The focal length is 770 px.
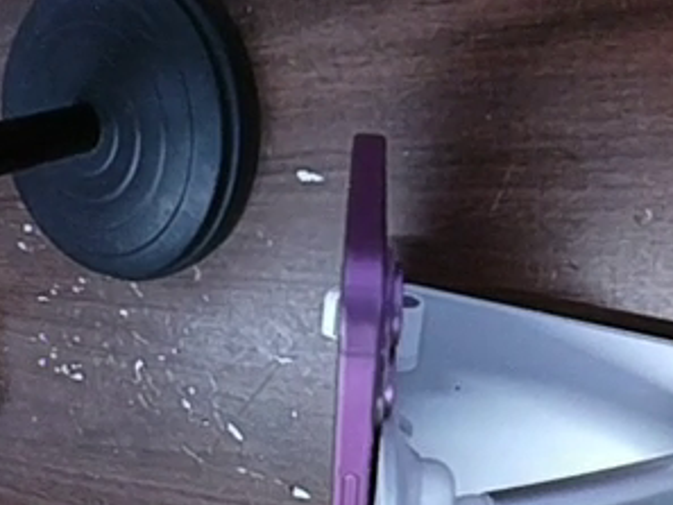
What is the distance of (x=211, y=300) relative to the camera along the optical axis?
26.4cm

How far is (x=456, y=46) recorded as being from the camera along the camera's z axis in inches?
7.90

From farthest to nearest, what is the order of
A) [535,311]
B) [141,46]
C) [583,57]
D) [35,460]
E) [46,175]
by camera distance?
[35,460]
[46,175]
[141,46]
[535,311]
[583,57]

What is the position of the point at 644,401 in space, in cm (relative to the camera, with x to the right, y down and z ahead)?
(8.2, 4.1, 19.1)

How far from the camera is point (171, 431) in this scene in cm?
29.2

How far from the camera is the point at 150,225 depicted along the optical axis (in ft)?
0.798

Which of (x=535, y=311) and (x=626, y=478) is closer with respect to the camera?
(x=626, y=478)

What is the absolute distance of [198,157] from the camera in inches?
9.04

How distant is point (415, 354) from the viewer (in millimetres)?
218

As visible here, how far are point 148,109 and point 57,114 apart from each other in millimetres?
30

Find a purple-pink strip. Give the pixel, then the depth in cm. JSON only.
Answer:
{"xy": [361, 408], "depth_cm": 13.6}

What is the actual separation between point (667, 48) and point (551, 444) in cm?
11.4

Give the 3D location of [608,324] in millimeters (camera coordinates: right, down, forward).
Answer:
(74, 20, 201)

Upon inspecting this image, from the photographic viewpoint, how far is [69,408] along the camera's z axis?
1.053 ft

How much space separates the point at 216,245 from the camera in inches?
9.97

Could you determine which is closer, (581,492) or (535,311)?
(581,492)

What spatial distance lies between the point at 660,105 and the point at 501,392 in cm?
9.1

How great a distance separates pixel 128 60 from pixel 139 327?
0.103 meters
